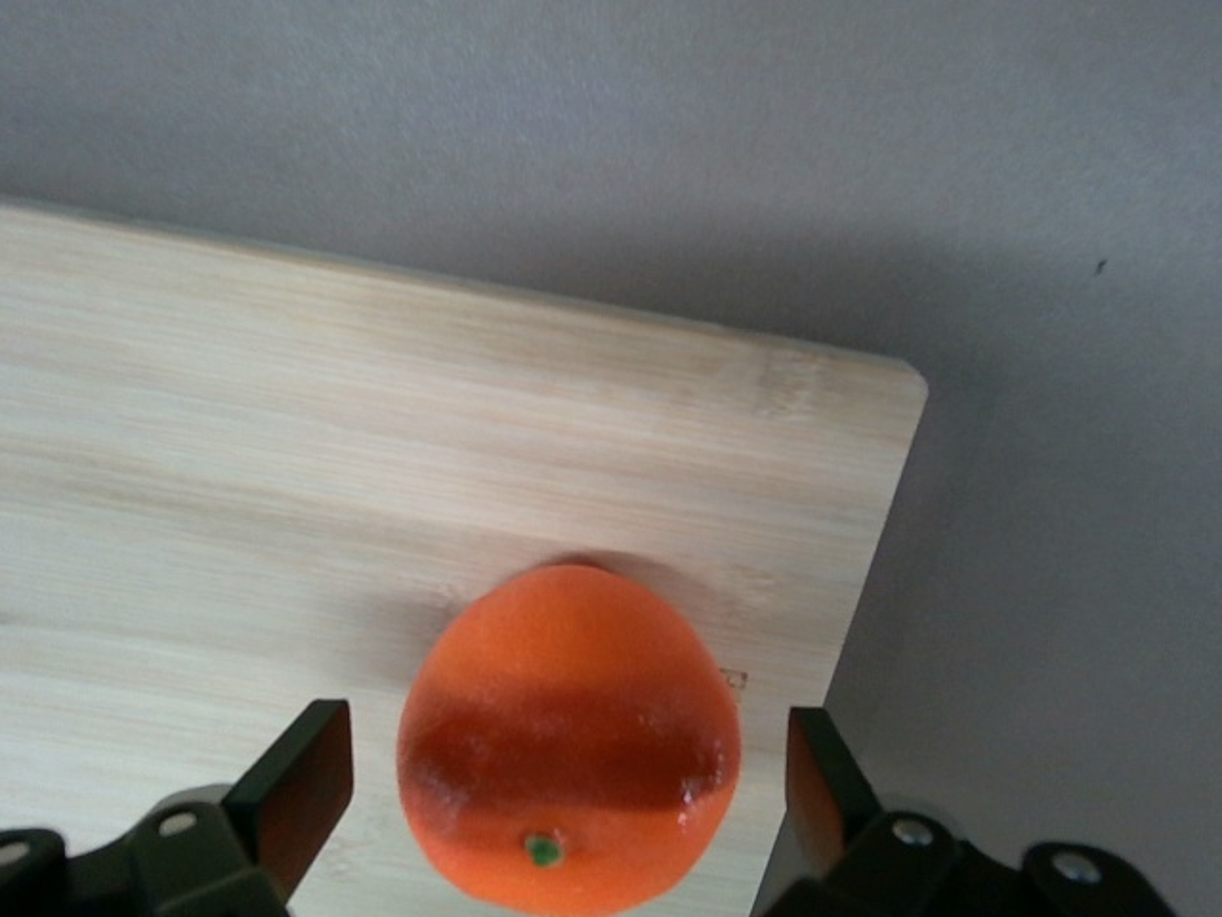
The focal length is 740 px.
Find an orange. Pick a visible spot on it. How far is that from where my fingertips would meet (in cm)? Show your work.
Where the fingertips would meet: at (570, 746), depth ~ 16.4 cm
Orange: at (569, 746), depth ~ 14.1 cm
Ahead = object depth - fingertip depth = 14.1 - 16.4 = -2.3 cm
Right of the fingertips ~ 0.1 cm
Down from the fingertips ~ -0.9 cm
Straight-line distance = sqrt(ahead**2 + right**2 + down**2) = sqrt((-2.3)**2 + 0.1**2 + (-0.9)**2) = 2.5 cm
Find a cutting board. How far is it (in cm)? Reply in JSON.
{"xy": [277, 457], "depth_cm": 17.8}
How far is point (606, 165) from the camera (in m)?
0.163
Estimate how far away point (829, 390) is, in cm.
16.9
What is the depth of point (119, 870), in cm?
10.0
